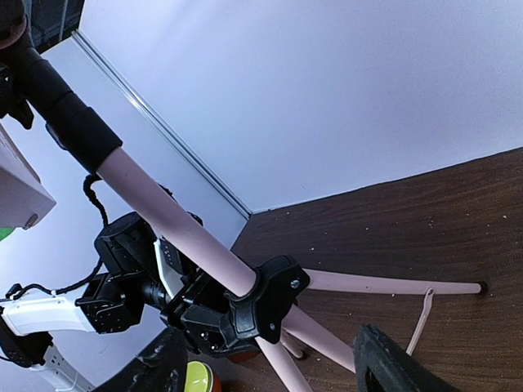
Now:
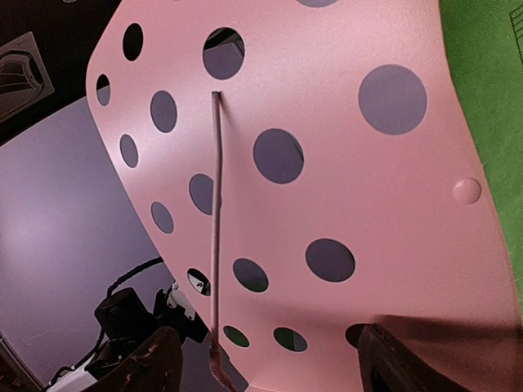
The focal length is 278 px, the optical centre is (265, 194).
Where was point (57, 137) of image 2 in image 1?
out of view
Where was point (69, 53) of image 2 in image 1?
out of view
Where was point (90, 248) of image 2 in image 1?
out of view
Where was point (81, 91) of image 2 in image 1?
out of view
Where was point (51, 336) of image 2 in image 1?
out of view
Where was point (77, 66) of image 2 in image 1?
out of view
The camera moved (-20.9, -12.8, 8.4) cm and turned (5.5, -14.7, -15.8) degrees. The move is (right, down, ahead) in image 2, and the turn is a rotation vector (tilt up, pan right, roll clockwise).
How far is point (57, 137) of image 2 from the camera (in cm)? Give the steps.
Same point in image 1: out of view, so can't triangulate
Estimated depth ~ 53.0 cm
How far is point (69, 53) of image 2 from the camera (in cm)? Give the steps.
Same point in image 1: out of view, so can't triangulate
Estimated depth ~ 199.5 cm
